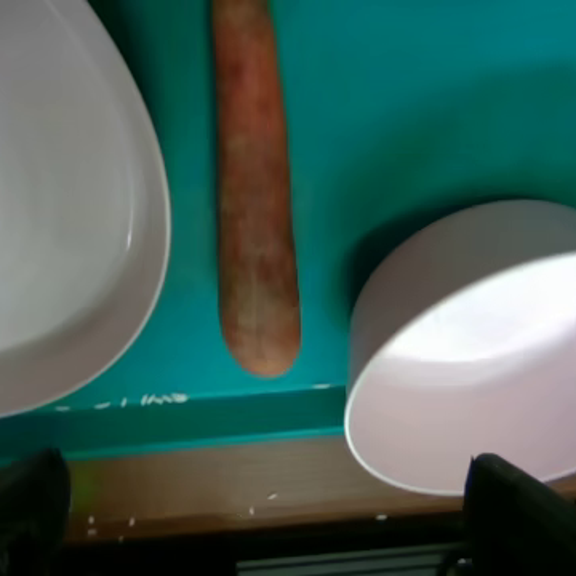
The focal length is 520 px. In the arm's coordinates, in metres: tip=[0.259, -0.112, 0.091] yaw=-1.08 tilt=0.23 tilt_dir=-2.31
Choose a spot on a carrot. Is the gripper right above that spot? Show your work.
Carrot: pixel (258, 287)
Spot straight below the gripper: (248, 255)
Gap right in the picture ≈ 0.004 m
Gap up in the picture ≈ -0.010 m
Picture right, in the arm's axes = (cos(yaw), sin(yaw)) = (cos(-1.08), sin(-1.08)) = (0.471, -0.882)
Picture up, in the arm's axes = (-sin(yaw), cos(yaw)) = (0.882, 0.471)
Move = gap right * picture right + gap up * picture up = 0.004 * (0.471, -0.882) + (-0.010) * (0.882, 0.471) = (-0.007, -0.008) m
Target = tip + move = (0.259, -0.112) + (-0.007, -0.008) = (0.252, -0.120) m
Distance to move = sqrt((-0.007)^2 + (-0.008)^2) = 0.011 m
Lined up (within 0.02 m)? 0.011 < 0.02, so yes
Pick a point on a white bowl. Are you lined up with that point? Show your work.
White bowl: pixel (543, 330)
Spot straight below the gripper: (248, 255)
Gap right in the picture ≈ 0.121 m
Gap up in the picture ≈ -0.059 m
Picture right, in the arm's axes = (cos(yaw), sin(yaw)) = (cos(-1.08), sin(-1.08)) = (0.471, -0.882)
Picture up, in the arm's axes = (-sin(yaw), cos(yaw)) = (0.882, 0.471)
Move = gap right * picture right + gap up * picture up = 0.121 * (0.471, -0.882) + (-0.059) * (0.882, 0.471) = (0.005, -0.135) m
Target = tip + move = (0.259, -0.112) + (0.005, -0.135) = (0.264, -0.247) m
Distance to move = sqrt(0.005^2 + (-0.135)^2) = 0.135 m
Lined up (within 0.02 m)? 0.135 >= 0.02, so no
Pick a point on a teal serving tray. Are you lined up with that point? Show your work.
Teal serving tray: pixel (468, 103)
Spot straight below the gripper: (248, 255)
Gap right in the picture ≈ 0.066 m
Gap up in the picture ≈ 0.035 m
Picture right, in the arm's axes = (cos(yaw), sin(yaw)) = (cos(-1.08), sin(-1.08)) = (0.471, -0.882)
Picture up, in the arm's axes = (-sin(yaw), cos(yaw)) = (0.882, 0.471)
Move = gap right * picture right + gap up * picture up = 0.066 * (0.471, -0.882) + 0.035 * (0.882, 0.471) = (0.062, -0.042) m
Target = tip + move = (0.259, -0.112) + (0.062, -0.042) = (0.321, -0.154) m
Distance to move = sqrt(0.062^2 + (-0.042)^2) = 0.075 m
Lined up (within 0.02 m)? 0.075 >= 0.02, so no
